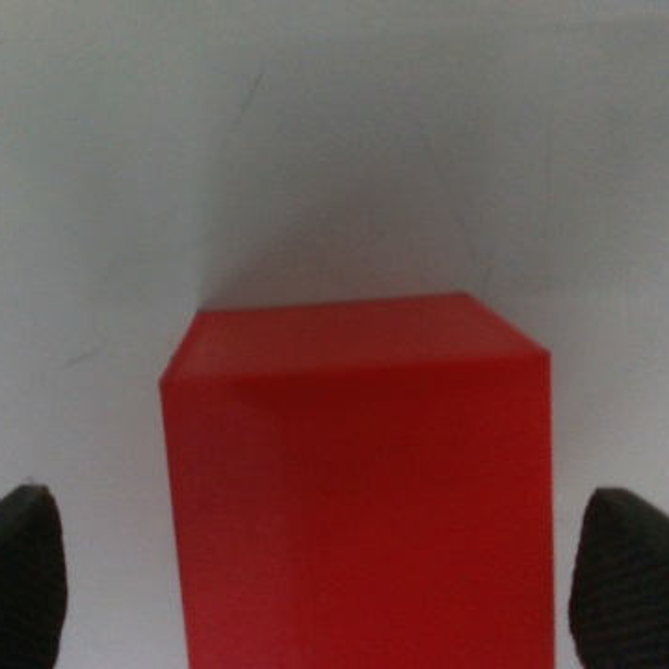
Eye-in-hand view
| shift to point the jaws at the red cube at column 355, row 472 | Right 5 mm, then up 14 mm |
